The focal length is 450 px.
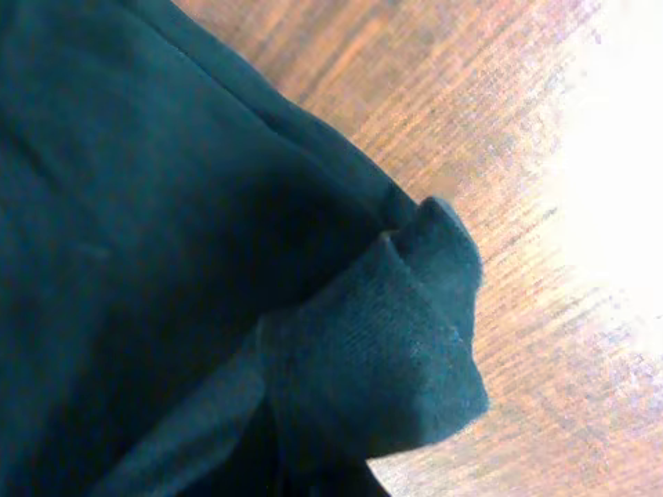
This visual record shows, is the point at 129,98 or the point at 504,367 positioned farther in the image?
the point at 504,367

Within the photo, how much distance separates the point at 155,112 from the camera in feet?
0.431

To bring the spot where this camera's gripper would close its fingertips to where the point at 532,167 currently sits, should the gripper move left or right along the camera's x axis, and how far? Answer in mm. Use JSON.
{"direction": "right", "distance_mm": 65}

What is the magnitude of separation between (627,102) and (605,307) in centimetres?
5.9

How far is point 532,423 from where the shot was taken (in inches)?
6.25

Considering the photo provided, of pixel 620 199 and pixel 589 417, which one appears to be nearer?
pixel 620 199

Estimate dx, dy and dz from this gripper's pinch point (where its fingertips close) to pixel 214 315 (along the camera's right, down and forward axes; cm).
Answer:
(-3.1, -1.2, 5.1)

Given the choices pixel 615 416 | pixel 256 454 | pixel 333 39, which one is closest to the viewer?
pixel 256 454

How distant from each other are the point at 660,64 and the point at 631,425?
111mm

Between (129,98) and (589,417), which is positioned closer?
(129,98)

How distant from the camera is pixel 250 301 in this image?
5.57 inches

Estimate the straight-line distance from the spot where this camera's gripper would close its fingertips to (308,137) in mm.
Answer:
76

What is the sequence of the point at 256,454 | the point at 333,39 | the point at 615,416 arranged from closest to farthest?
the point at 256,454
the point at 333,39
the point at 615,416

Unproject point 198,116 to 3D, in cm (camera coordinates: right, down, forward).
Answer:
(-4.0, -3.9, 13.0)

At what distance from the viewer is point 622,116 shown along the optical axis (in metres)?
0.125

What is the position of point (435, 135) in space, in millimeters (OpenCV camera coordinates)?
(30, -33, 133)

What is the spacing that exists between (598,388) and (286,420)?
12.2 cm

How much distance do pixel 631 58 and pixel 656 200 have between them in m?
0.039

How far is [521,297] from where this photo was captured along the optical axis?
0.476 feet

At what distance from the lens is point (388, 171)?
0.139 m

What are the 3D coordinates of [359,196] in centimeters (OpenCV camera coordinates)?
(0.8, -1.5, 12.9)

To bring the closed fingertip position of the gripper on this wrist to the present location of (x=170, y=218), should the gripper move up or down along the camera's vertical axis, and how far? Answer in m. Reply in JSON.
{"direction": "up", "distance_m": 0.044}

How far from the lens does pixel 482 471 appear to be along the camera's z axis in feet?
0.552

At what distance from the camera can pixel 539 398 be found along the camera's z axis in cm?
15.5

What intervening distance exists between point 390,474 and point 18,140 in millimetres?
182

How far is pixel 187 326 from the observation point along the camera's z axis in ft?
0.486

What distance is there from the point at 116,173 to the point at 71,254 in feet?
0.123
